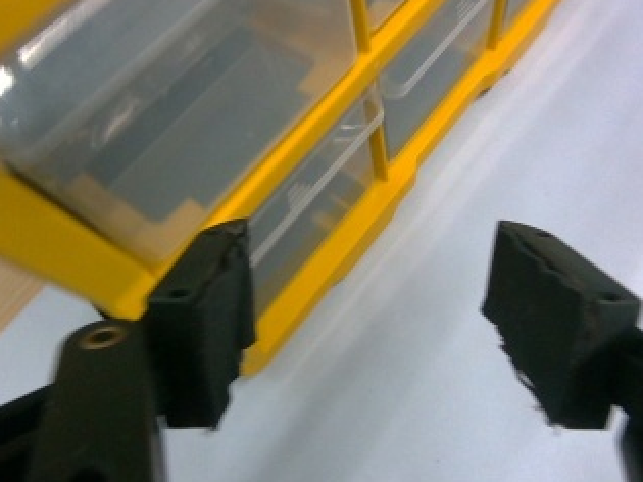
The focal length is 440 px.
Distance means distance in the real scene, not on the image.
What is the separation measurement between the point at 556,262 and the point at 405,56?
0.14m

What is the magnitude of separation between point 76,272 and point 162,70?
0.06 meters

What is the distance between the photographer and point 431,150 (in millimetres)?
280

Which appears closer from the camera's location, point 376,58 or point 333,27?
point 333,27

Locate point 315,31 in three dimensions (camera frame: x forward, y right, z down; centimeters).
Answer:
(15.0, -0.2, -7.1)

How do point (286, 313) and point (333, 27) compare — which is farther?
point (286, 313)

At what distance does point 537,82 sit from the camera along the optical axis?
30.2cm

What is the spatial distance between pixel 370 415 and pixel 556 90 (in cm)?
24.4

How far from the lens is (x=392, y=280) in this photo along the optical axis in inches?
10.30

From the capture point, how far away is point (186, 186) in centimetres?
14.3

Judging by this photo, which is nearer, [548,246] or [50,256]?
[548,246]

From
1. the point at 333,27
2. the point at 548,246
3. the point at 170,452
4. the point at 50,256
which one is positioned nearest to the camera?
the point at 548,246

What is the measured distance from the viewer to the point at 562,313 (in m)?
0.08

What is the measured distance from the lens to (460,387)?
0.756 ft

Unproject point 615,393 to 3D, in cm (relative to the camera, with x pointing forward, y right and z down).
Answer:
(7.3, 5.0, 2.6)

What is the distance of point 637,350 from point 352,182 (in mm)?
178

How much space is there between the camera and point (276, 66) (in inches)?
5.70

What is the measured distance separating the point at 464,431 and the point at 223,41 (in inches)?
8.11

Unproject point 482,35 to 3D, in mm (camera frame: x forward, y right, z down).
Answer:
(271, 100, -127)

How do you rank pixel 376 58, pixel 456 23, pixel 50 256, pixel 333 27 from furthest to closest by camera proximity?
1. pixel 456 23
2. pixel 376 58
3. pixel 333 27
4. pixel 50 256

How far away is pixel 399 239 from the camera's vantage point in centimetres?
27.2

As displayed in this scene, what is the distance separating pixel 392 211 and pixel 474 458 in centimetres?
14.0

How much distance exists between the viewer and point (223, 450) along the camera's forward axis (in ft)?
0.78
